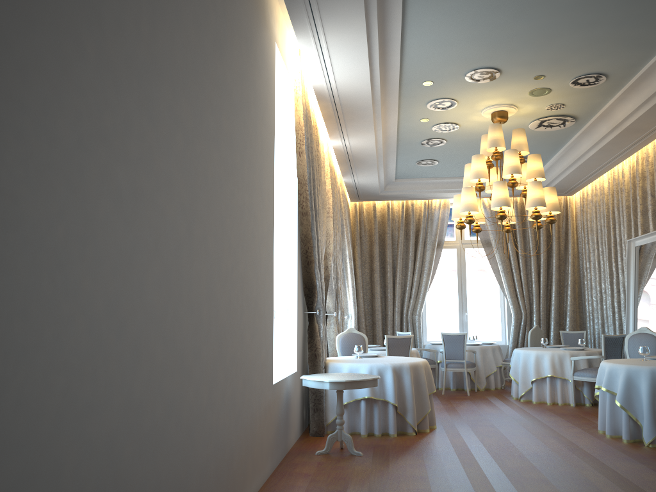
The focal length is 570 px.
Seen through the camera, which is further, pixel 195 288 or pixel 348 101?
pixel 348 101

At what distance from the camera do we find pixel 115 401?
2.20 m

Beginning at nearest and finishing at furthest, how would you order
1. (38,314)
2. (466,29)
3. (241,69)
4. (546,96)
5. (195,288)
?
(38,314), (195,288), (241,69), (466,29), (546,96)

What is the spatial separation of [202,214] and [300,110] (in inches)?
144

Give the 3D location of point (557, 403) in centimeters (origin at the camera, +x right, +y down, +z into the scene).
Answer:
(364, 250, 902)

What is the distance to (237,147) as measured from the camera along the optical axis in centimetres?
407

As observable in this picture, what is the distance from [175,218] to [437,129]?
6783mm

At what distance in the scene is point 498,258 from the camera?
12.6 m

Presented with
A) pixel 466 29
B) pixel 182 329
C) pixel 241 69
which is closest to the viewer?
pixel 182 329

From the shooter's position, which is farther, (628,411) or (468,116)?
(468,116)

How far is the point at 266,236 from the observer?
498 centimetres

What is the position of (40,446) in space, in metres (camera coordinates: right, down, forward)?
(-0.87, 0.61, 1.73)

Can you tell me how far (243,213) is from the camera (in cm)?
422

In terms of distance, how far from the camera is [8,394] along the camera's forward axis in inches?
62.4

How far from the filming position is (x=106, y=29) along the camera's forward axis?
2.18 metres

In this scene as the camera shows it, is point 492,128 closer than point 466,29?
No

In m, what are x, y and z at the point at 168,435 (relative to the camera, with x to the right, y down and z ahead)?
(-0.76, 0.91, 2.72)

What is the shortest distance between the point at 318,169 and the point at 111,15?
539cm

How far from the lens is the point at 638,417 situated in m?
6.22

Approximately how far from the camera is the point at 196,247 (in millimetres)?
3162

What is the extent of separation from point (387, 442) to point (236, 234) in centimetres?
344

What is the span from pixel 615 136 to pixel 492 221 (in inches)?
175

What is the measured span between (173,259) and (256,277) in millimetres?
1783
